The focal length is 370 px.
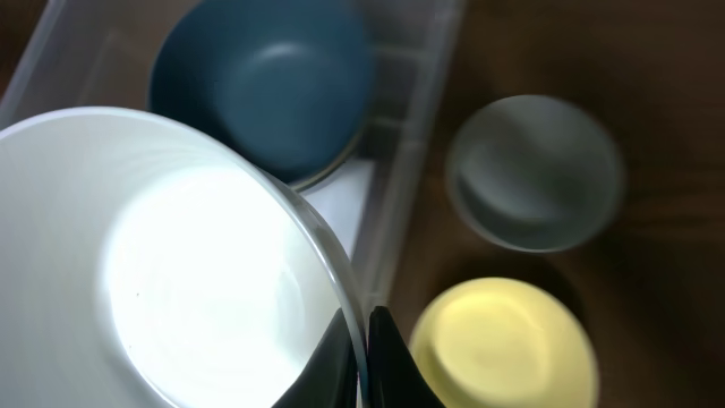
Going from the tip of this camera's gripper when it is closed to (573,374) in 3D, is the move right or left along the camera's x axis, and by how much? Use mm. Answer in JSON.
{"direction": "right", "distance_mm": 152}

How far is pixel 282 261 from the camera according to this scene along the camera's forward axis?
11.4 cm

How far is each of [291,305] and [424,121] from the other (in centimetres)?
25.6

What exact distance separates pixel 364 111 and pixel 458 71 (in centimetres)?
14.2

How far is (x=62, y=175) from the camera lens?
0.347 feet

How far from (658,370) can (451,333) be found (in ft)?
0.50

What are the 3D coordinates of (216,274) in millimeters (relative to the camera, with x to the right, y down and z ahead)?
(-46, 23, 118)

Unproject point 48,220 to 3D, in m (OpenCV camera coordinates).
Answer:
(-0.094, 0.005, 0.110)

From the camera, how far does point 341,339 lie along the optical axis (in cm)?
7.3

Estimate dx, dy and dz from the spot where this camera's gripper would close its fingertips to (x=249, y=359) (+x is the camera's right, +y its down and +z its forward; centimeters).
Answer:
(-3.5, 1.6, 2.4)

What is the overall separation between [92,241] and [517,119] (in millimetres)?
316

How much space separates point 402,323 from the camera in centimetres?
30.3

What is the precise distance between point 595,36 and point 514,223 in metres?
0.19

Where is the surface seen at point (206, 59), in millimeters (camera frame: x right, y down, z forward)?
(-124, -116, 298)

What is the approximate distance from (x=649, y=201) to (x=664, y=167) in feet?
0.10

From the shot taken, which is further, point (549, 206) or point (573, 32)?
point (573, 32)

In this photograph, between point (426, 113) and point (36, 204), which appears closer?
point (36, 204)

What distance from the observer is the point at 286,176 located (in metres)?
0.30

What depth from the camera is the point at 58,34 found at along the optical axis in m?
0.42

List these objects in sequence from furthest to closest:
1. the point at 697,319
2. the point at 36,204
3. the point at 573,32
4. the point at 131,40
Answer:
the point at 131,40 > the point at 573,32 > the point at 697,319 > the point at 36,204

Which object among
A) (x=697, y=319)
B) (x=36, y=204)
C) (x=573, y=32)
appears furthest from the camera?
(x=573, y=32)

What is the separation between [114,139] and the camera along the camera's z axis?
102 millimetres

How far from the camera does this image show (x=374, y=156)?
33.1cm

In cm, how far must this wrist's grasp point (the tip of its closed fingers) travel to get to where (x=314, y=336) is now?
2.5

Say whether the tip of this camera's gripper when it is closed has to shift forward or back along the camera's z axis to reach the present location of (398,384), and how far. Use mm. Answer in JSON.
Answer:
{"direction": "back", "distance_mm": 37}

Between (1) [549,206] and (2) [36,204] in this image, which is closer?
(2) [36,204]

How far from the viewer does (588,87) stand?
321mm
